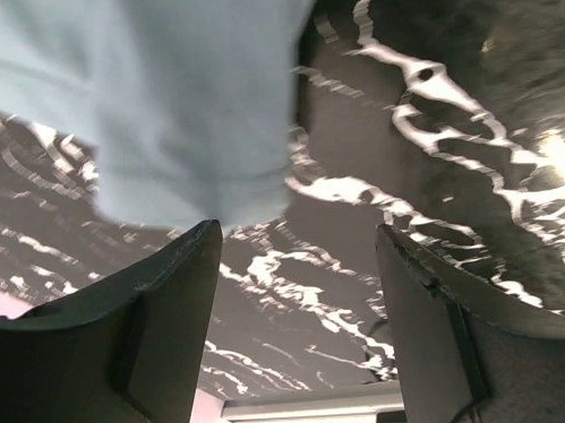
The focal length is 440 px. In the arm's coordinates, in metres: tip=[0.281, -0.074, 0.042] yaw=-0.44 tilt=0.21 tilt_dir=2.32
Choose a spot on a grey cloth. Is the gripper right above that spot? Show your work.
Grey cloth: pixel (127, 24)
Spot straight below the gripper: (316, 162)
Offset right in the picture ~ -0.050 m
Offset up in the picture ~ 0.064 m
Picture right, in the arm's axes = (cos(yaw), sin(yaw)) = (cos(-0.44), sin(-0.44)) = (0.905, -0.426)
Picture up, in the arm's axes = (-sin(yaw), cos(yaw)) = (0.426, 0.905)
Move = offset right * picture right + offset up * picture up = -0.050 * (0.905, -0.426) + 0.064 * (0.426, 0.905) = (-0.018, 0.079) m
New position = tip + move = (0.281, -0.074) + (-0.018, 0.079) = (0.263, 0.005) m
Length of the move = sqrt((-0.018)**2 + 0.079**2) = 0.081 m
Lined up (within 0.02 m)? 0.081 >= 0.02, so no
